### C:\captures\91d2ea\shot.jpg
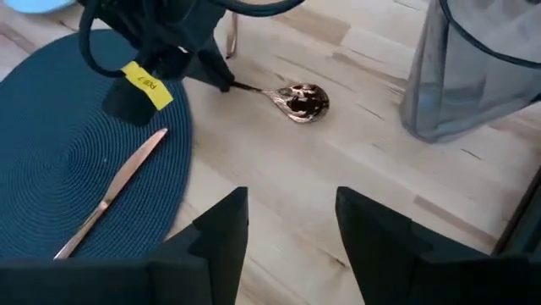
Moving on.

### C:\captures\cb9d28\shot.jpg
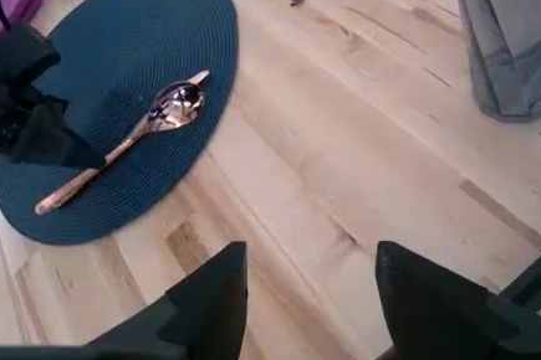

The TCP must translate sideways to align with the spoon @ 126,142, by 7 in left.
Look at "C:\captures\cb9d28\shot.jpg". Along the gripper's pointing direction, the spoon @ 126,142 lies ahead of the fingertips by 13 in.
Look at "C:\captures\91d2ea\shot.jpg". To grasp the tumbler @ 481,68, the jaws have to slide right.
